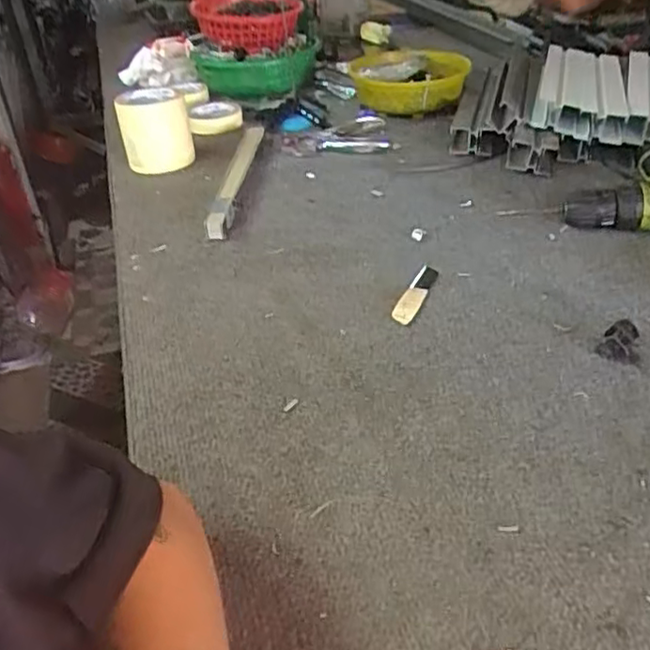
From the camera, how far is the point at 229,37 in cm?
93.8

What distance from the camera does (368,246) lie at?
2.229 feet

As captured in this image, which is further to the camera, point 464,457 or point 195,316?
point 195,316

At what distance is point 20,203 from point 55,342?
0.455 metres

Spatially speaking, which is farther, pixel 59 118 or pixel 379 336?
pixel 59 118

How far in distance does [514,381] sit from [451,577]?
180 millimetres

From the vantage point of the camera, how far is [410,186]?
31.14 inches

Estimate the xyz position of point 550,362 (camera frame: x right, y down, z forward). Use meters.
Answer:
(0.181, 0.030, 0.519)

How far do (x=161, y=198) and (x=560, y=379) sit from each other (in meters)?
0.524

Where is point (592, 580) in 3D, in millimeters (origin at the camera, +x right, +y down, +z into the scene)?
(151, 144, 364)

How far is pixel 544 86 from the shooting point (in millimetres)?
1064

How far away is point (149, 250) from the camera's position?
0.688 metres

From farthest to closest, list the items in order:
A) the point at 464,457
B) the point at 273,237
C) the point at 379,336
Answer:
the point at 273,237
the point at 379,336
the point at 464,457

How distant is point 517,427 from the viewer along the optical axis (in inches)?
18.18

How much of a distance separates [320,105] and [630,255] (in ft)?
1.830

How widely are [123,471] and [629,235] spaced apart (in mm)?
572

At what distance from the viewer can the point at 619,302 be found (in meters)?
0.582

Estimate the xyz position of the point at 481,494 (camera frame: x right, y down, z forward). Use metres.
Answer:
(0.101, 0.109, 0.416)

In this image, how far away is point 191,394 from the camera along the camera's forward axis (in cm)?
50.8

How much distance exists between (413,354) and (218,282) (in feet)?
0.706

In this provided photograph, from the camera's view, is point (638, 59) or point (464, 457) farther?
point (638, 59)

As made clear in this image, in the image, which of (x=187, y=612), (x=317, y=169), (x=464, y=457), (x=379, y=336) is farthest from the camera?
(x=317, y=169)

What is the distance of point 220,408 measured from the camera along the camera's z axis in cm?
49.4
